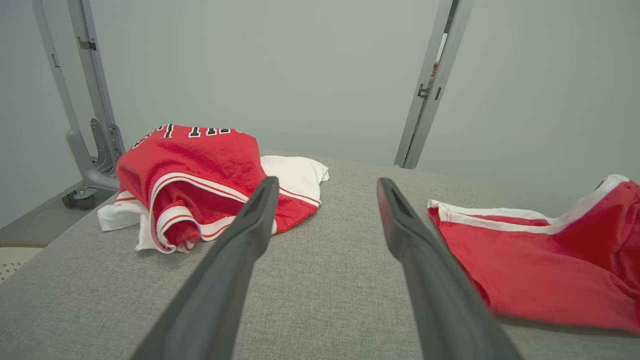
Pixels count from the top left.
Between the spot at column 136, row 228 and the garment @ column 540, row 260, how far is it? approximately 17.7 inches
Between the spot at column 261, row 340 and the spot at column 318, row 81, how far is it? approximately 25.8 inches
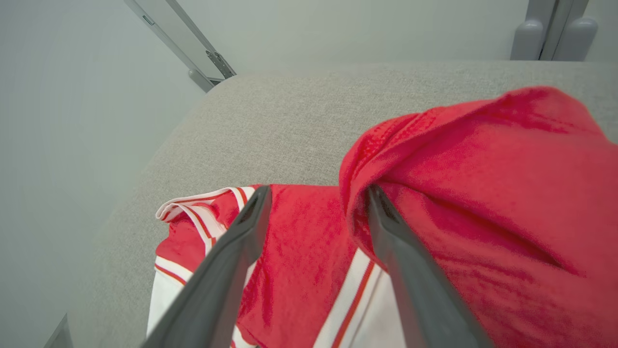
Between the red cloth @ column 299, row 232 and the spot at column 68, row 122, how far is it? approximately 35.0 inches
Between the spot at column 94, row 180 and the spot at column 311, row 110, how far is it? approximately 32.8 inches
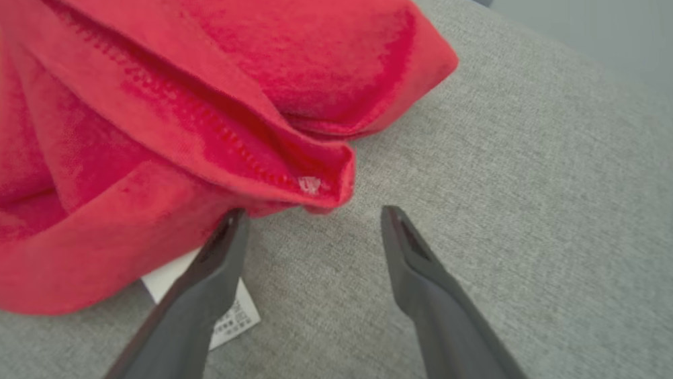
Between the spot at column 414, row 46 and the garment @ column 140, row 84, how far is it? approximately 3.3 inches
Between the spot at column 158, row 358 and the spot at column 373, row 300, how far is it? approximately 2.9 inches
